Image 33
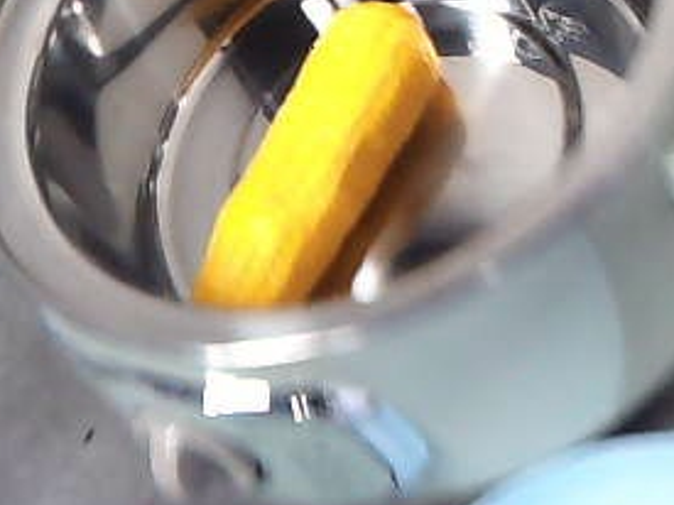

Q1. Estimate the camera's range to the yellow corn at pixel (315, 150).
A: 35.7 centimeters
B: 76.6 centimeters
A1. A

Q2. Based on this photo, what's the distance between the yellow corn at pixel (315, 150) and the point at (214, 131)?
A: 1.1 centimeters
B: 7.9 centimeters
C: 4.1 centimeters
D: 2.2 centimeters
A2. B

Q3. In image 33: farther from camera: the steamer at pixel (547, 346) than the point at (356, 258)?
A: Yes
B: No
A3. B

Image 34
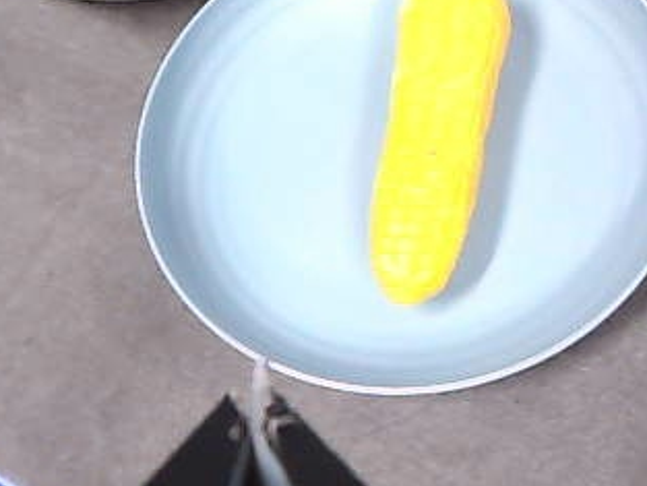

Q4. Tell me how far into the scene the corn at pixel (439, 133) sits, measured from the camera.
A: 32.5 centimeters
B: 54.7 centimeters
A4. A

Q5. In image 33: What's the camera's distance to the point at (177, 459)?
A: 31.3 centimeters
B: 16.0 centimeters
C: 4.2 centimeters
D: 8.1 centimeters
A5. A

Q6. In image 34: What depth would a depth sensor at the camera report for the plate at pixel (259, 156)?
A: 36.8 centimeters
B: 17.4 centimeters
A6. A

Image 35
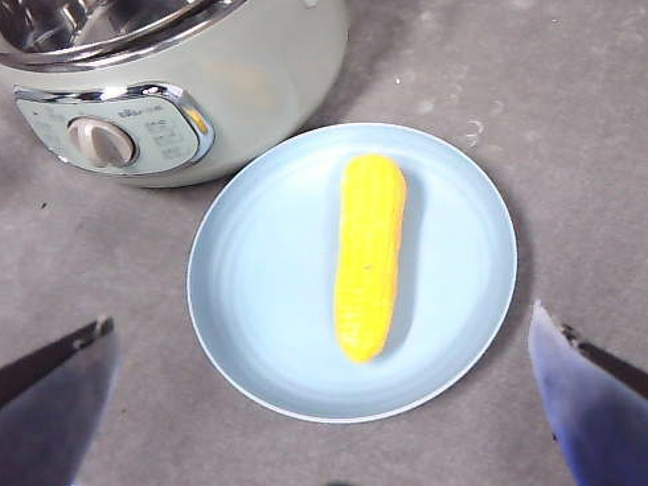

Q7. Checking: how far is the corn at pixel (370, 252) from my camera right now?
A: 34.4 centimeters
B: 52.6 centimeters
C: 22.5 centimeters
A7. A

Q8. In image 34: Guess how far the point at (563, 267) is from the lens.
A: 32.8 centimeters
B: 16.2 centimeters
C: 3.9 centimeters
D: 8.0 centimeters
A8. A

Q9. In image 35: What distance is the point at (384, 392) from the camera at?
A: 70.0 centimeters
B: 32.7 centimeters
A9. B

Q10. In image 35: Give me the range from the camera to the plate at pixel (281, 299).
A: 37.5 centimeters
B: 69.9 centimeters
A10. A

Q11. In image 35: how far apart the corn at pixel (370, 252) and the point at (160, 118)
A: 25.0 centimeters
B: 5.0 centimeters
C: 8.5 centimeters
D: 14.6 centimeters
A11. D

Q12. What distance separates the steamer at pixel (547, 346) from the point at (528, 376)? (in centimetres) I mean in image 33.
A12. 1.2 centimeters

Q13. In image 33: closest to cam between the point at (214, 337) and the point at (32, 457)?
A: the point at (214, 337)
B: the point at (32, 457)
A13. A

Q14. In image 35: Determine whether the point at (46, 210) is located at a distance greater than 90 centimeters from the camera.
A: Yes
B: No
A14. B

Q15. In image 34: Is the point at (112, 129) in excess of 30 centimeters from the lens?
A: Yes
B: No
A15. A

